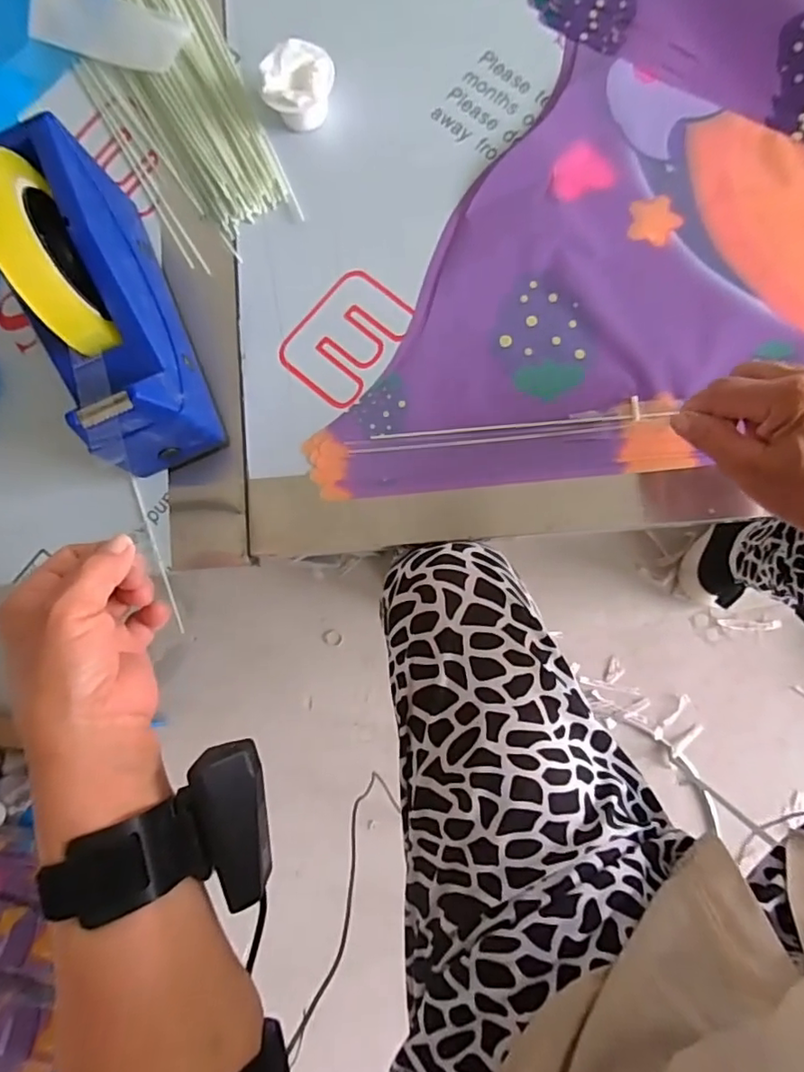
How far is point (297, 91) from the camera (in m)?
0.394
